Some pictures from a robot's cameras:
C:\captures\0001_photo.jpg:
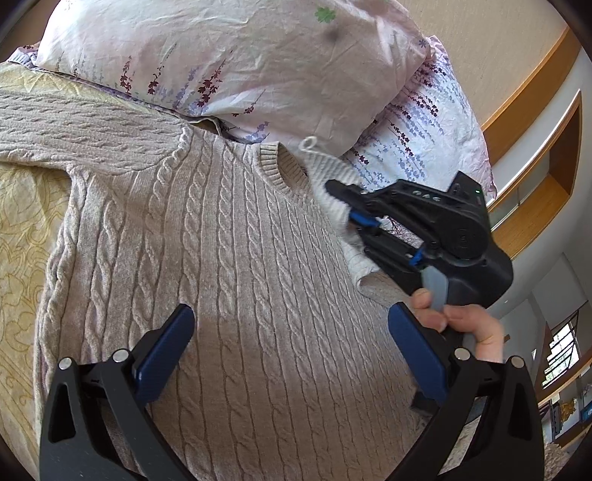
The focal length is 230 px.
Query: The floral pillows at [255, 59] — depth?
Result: It's about 187mm away.
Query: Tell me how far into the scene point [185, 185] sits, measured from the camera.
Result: Around 170mm.
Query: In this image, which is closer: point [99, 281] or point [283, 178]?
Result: Point [99, 281] sits closer.
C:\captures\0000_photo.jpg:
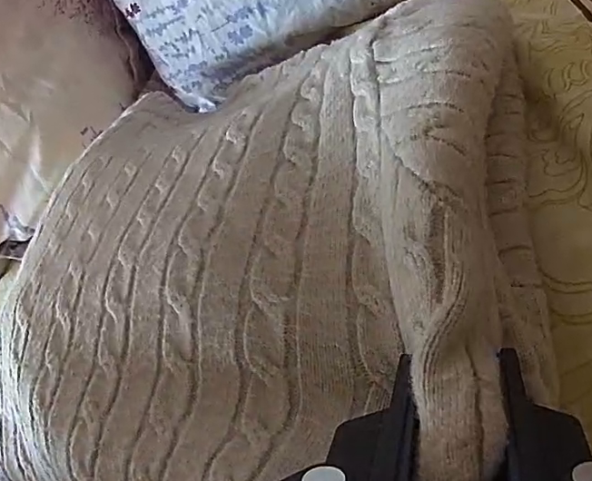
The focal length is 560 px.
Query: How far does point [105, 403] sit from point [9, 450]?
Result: Straight line: 68mm.
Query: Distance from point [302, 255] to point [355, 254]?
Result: About 16mm apart.
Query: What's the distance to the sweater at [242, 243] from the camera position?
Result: It's roughly 173mm from the lens.
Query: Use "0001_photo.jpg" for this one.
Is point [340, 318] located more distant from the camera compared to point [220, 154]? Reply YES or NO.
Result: NO
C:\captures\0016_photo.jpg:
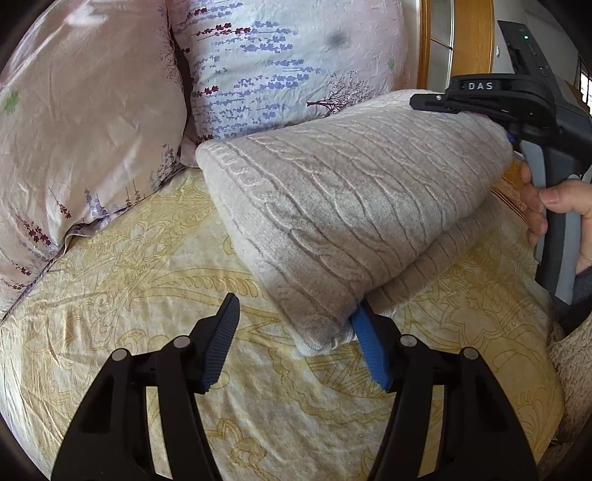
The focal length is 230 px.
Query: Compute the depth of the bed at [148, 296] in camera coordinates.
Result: Somewhere near 143mm.
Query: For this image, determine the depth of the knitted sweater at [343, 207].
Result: Roughly 107mm.
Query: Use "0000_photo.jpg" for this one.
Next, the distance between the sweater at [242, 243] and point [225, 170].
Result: approx 39mm
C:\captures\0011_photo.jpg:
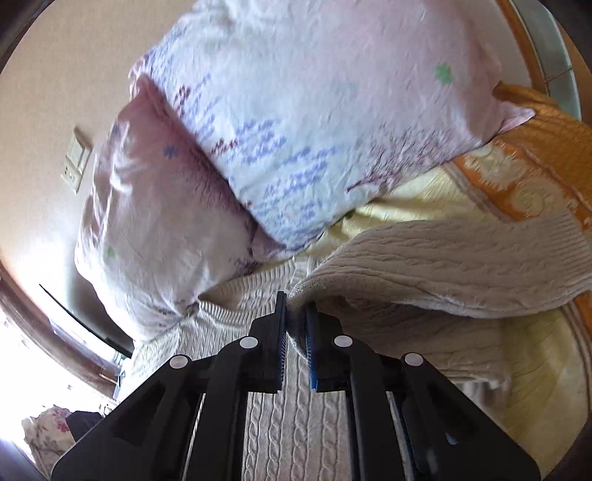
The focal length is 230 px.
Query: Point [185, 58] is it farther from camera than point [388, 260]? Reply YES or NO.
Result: YES
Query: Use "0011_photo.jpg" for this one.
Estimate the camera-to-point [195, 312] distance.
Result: 353mm from the camera.
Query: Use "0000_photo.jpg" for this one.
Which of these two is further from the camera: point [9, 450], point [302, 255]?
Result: Looks like point [9, 450].
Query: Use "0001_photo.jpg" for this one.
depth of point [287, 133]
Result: The depth is 283mm.
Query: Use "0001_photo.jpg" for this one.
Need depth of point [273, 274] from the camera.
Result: I'd say 183mm.
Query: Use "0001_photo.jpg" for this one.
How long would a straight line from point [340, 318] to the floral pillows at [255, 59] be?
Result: Roughly 279mm in a straight line.
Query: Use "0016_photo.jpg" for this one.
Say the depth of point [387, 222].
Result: It's roughly 108mm from the lens.
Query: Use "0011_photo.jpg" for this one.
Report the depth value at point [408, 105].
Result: I'd say 167mm.
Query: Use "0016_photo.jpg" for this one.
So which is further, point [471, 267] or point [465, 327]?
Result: Point [471, 267] is the more distant one.
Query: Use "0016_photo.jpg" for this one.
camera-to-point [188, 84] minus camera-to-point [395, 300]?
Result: by 116mm
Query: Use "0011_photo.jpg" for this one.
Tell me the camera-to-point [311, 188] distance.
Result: Looks like 254mm.
